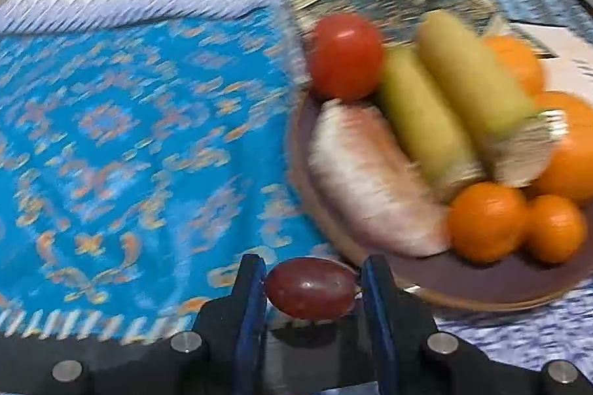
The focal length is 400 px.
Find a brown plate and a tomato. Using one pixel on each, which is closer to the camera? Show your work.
Brown plate: pixel (513, 284), depth: about 16.3 cm
Tomato: pixel (346, 57), depth: about 20.8 cm
Depths: 16.3 < 20.8
Closer: brown plate
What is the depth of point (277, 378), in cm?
14.2
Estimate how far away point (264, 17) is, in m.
0.30
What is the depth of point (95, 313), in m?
0.15
